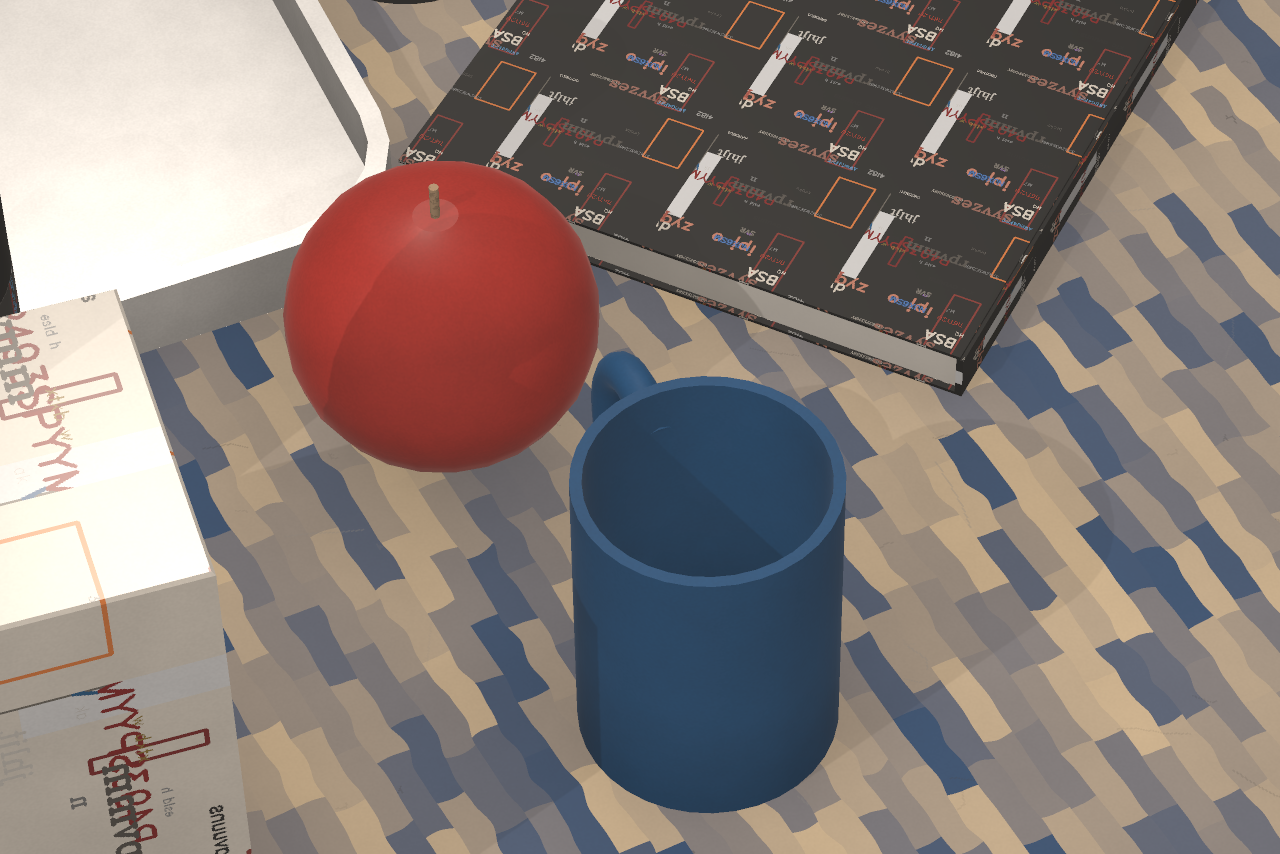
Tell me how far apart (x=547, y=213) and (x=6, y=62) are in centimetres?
20.8

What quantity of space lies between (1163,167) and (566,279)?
0.200 m

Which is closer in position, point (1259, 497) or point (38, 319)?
point (38, 319)

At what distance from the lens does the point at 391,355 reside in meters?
1.160

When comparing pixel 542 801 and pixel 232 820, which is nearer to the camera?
pixel 232 820

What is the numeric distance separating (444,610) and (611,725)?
0.073 m

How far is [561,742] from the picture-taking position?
115.2 centimetres

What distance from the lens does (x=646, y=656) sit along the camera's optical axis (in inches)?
43.16

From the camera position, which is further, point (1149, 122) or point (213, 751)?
point (1149, 122)

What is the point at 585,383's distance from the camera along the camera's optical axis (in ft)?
4.041

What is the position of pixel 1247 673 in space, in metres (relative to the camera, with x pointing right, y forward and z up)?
(0.154, 1.164, -0.062)

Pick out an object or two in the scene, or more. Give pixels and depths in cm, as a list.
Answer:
- mug (695, 647): 108.8 cm

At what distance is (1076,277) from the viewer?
4.118ft

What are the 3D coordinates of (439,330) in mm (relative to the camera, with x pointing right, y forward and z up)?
(-50, 1157, 24)

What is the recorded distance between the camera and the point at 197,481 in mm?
1211

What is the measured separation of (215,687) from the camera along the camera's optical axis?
1010mm

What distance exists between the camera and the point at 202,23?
4.333 feet

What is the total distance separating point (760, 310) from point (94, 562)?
30.5 cm
